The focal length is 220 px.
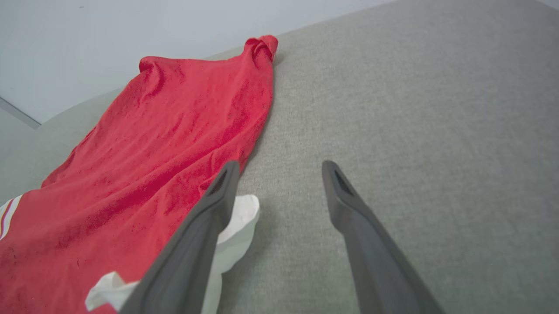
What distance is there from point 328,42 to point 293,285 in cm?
29.8

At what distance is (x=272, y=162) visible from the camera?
0.642 feet

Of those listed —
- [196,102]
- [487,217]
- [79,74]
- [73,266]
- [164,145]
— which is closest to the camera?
[487,217]

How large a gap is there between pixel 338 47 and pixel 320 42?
37mm

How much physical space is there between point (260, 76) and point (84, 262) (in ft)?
0.870

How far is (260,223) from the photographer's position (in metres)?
0.167

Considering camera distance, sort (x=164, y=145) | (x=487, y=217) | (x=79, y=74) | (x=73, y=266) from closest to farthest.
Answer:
1. (x=487, y=217)
2. (x=73, y=266)
3. (x=164, y=145)
4. (x=79, y=74)

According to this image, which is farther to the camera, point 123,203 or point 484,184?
point 123,203

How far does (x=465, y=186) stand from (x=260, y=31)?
54.5 cm

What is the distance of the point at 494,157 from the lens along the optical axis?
0.148 meters

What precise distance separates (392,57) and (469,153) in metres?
0.137

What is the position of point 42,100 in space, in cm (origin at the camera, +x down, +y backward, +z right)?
(-19.4, -73.0, -85.6)

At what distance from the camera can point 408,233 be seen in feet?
0.451

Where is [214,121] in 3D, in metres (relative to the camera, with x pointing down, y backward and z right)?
(-0.040, -0.253, -0.076)

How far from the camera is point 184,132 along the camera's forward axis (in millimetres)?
257

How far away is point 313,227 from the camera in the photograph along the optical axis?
156 millimetres

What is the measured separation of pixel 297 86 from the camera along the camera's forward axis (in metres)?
0.251

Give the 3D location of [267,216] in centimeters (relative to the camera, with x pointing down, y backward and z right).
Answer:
(5.0, -16.9, -0.8)

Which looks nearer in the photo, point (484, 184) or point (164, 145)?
point (484, 184)

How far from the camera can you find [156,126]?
0.947ft

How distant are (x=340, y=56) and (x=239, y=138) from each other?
0.167 m

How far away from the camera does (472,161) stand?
150 millimetres

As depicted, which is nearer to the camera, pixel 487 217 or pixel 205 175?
pixel 487 217
